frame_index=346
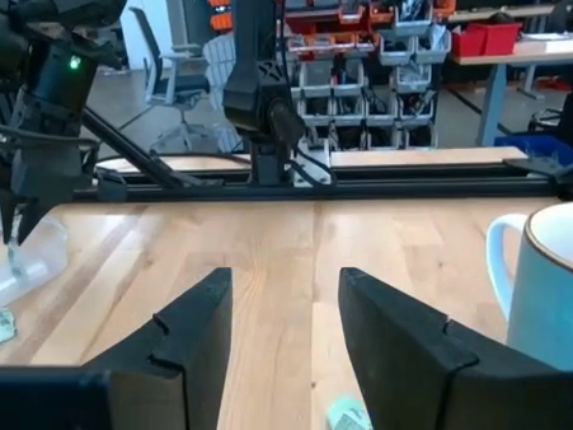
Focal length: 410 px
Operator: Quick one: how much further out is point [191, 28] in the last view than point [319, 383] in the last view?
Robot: 131 inches.
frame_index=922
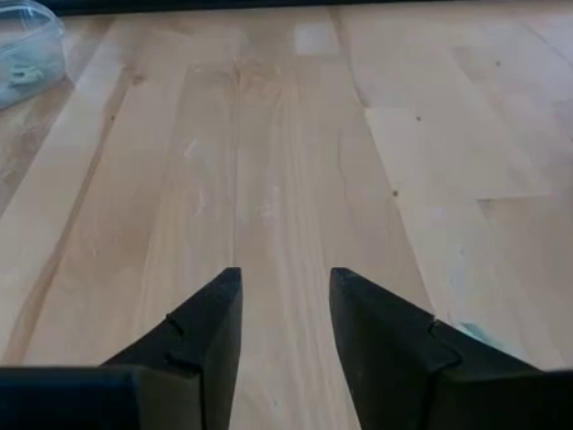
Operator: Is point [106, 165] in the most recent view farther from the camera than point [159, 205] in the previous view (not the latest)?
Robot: Nope.
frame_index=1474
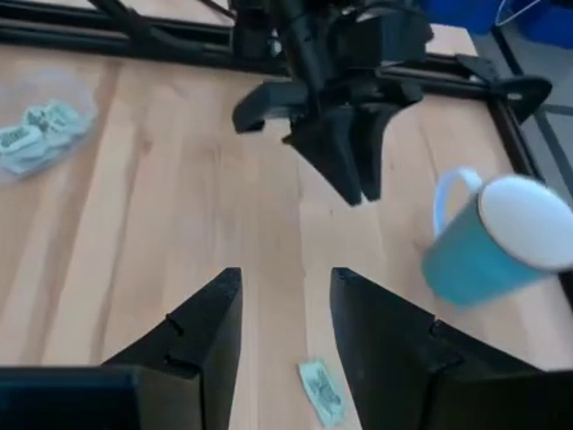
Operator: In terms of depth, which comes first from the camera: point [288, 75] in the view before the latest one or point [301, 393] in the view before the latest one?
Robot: Point [301, 393] in the view before the latest one.
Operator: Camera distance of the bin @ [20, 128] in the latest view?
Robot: 17 inches.
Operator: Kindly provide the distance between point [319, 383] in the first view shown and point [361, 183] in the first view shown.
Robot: 13 inches.
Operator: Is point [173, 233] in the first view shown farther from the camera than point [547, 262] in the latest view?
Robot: Yep.
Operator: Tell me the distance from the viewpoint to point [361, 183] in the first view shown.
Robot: 22 inches.
